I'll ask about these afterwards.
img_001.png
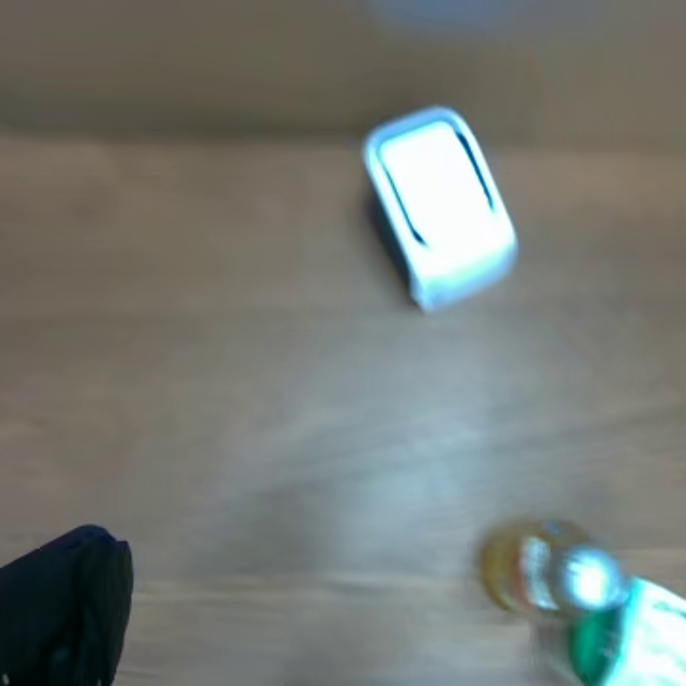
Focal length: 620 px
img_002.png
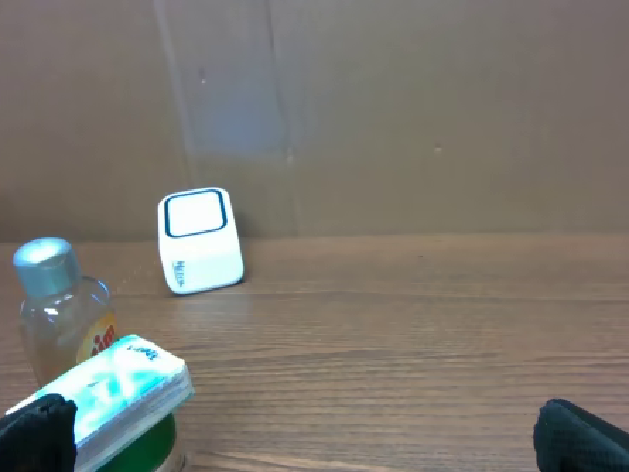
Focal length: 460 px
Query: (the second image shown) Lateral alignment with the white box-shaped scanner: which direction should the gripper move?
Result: Left.
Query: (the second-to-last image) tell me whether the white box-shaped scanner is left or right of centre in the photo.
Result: Right.
